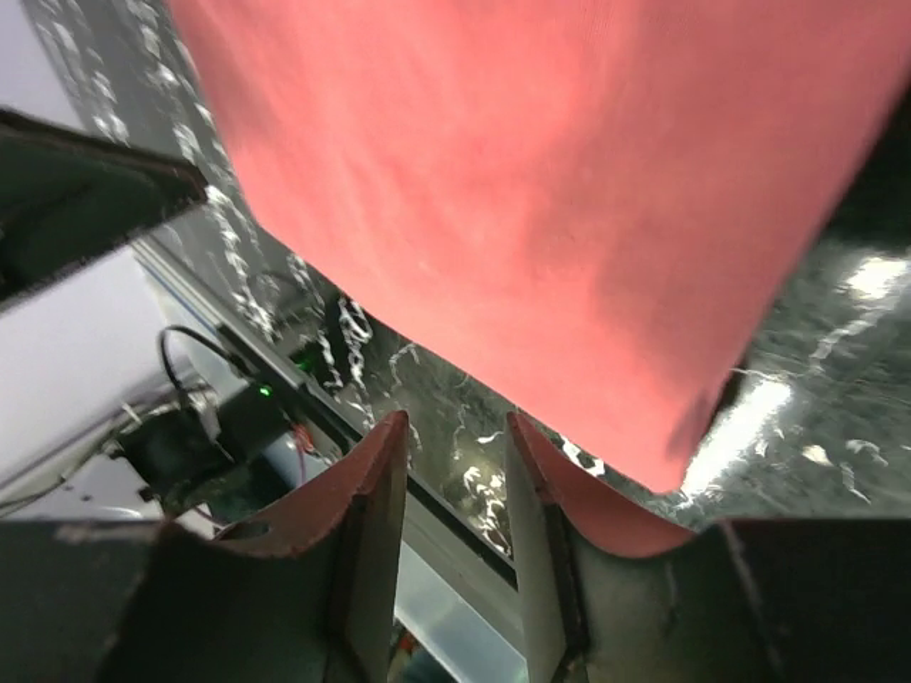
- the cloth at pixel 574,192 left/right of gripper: Right
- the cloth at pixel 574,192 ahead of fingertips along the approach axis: 1.9 in
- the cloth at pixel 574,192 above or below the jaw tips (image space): Above
